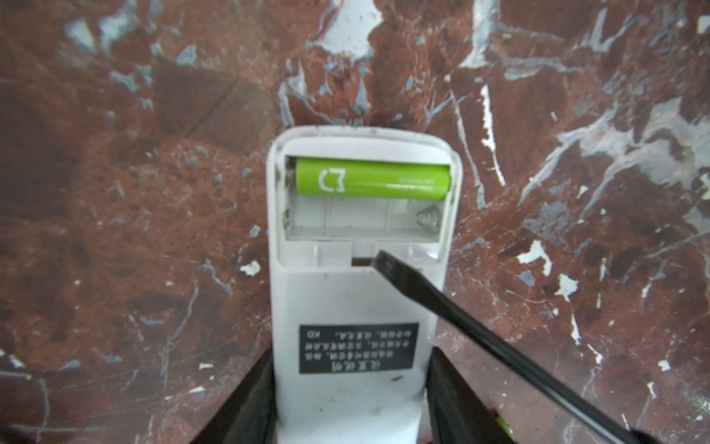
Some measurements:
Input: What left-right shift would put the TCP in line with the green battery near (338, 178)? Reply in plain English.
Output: The arm's lateral step to align the jaws with the green battery near (338, 178) is 0.3 centimeters left.
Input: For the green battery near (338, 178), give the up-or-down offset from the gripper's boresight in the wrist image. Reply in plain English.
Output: To line the gripper up with the green battery near (338, 178) in its own frame, it must move 6.8 centimeters up.
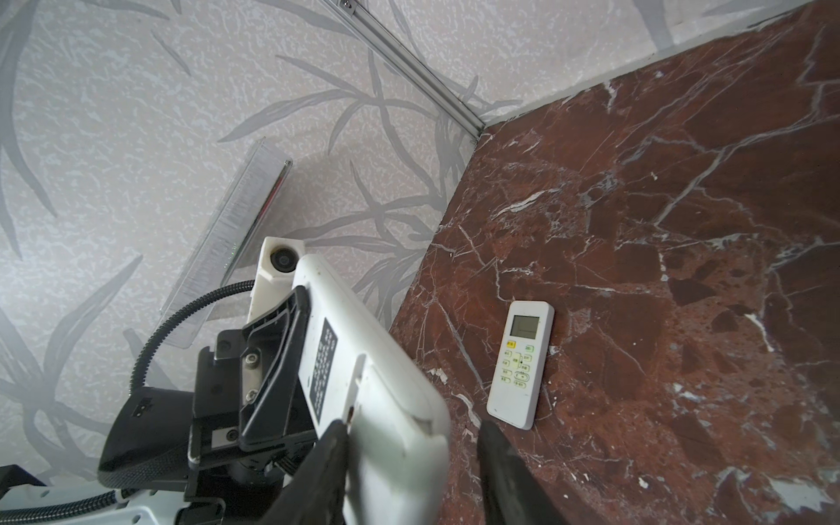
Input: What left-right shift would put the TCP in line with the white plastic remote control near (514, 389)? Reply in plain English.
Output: The arm's lateral step to align the jaws with the white plastic remote control near (514, 389) is 12.0 centimeters right.
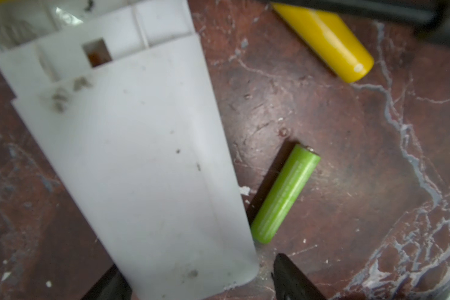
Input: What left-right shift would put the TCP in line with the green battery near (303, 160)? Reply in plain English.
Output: The arm's lateral step to align the jaws with the green battery near (303, 160) is 4.0 centimeters right.
